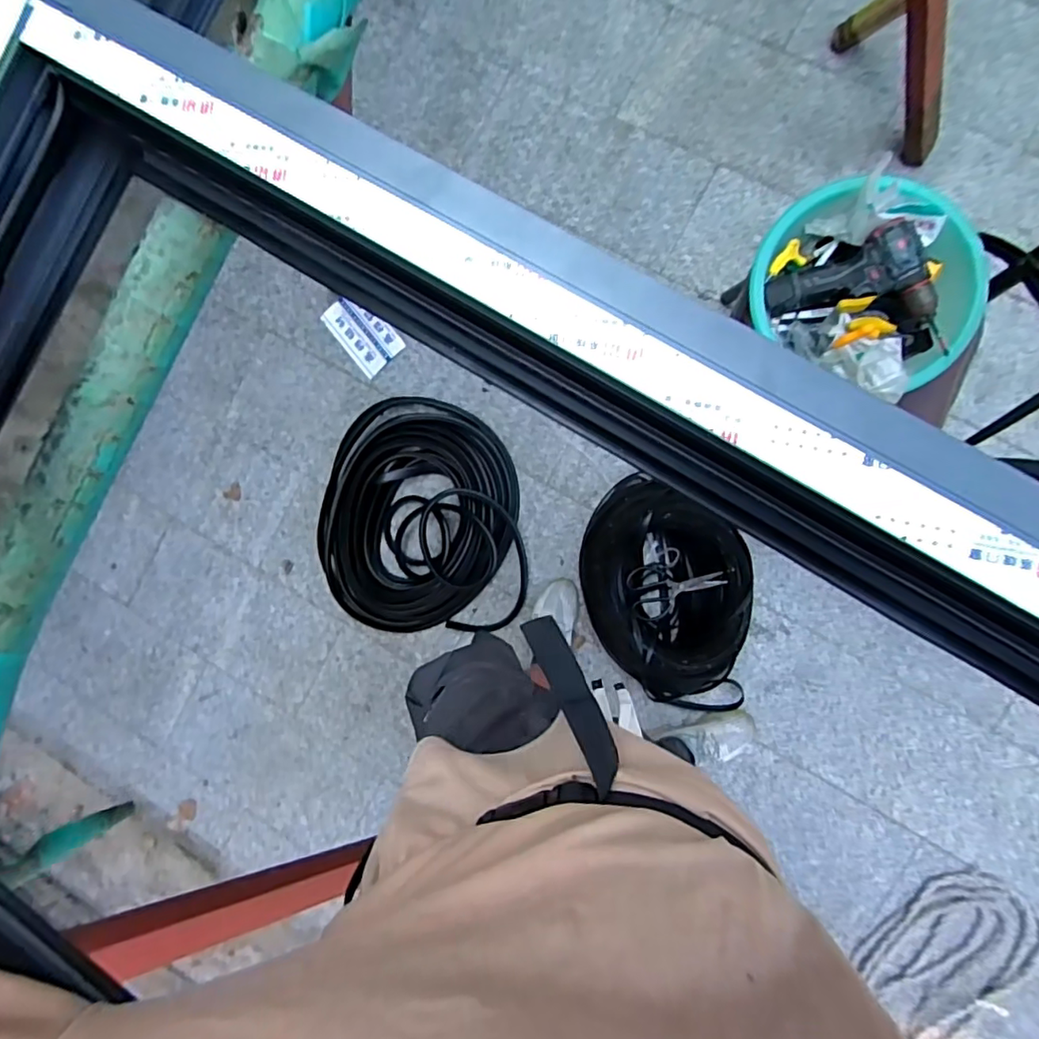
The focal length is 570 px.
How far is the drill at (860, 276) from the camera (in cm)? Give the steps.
Edge pixels: (763, 292), (936, 292)
Physical size ~ 25.1 cm
Size in pixels = 936 - 763 = 173 px
Depth = focal length * physical size / size in pixels = 570 * 25.1 / 173 = 82.7 cm
